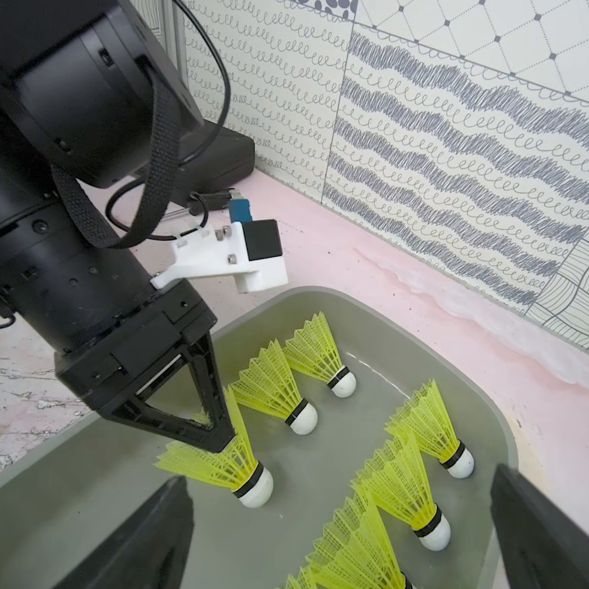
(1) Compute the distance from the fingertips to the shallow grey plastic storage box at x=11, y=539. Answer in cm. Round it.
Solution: Around 24 cm
